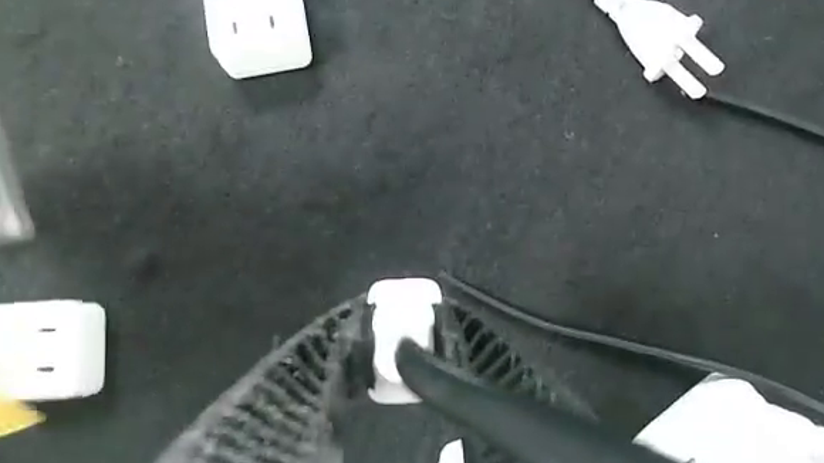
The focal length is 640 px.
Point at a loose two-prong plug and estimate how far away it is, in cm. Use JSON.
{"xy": [657, 34], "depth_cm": 21.1}
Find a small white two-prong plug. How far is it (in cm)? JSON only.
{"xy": [402, 314], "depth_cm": 12.7}
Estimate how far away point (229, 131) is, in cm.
22.2
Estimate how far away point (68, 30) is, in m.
0.228
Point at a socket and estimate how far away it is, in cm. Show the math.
Position in the image: (40, 351)
Edges: (49, 300), (49, 401)
Size in the image = 401 - 300 = 101 px
True size ≈ 3.1 cm
Distance from the camera = focal length × true size / size in the image = 640 × 3.1 / 101 = 19.6 cm
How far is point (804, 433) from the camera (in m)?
0.170
